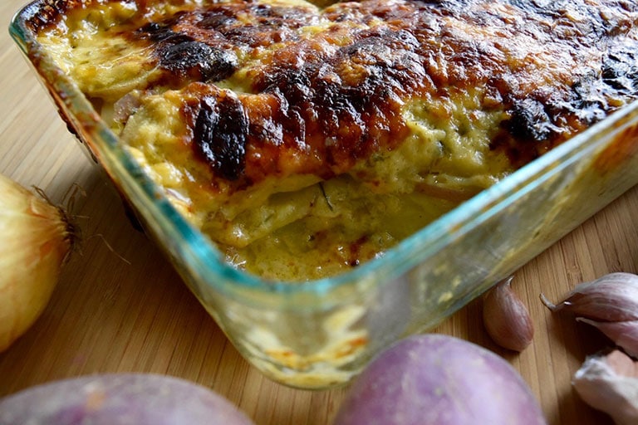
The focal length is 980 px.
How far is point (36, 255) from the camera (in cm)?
34.9
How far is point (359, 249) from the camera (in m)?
0.371
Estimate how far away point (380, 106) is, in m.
0.353
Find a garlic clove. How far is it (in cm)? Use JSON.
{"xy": [507, 317], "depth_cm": 35.1}
